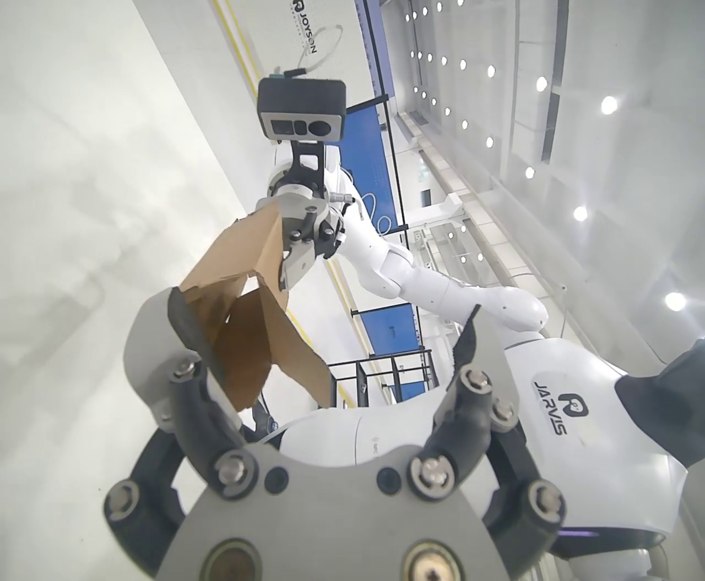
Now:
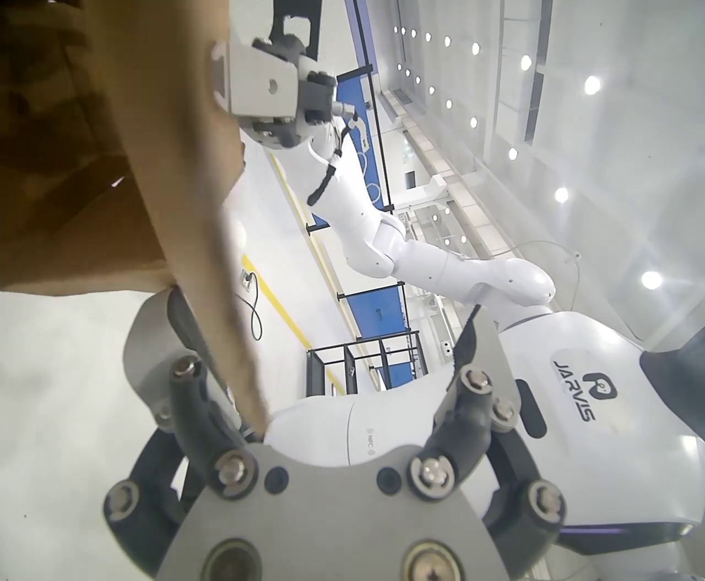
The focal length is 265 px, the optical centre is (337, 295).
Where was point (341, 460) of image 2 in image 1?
[344, 463]
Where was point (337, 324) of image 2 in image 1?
[350, 340]
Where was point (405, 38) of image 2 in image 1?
[422, 62]
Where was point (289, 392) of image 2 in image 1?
[302, 406]
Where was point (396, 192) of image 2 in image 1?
[412, 210]
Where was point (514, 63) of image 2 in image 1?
[530, 85]
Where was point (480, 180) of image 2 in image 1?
[497, 199]
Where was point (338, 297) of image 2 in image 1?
[352, 313]
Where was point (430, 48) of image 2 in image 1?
[446, 71]
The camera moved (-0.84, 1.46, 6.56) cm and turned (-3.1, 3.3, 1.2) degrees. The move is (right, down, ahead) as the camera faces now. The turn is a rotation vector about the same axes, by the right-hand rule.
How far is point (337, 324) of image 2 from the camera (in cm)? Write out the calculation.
Match in image 1: (350, 340)
Lens distortion: small
With the camera's turn undone = (350, 340) rotated by (3.1, -3.3, -1.2) degrees = (335, 325)
Parallax in x = 335 - 337 = -2 px, too small to triangulate
Depth by eye ≈ 406.0 cm
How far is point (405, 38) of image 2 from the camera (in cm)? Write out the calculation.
Match in image 1: (422, 62)
Lens distortion: too large to triangulate
Depth by eye ≈ 548.2 cm
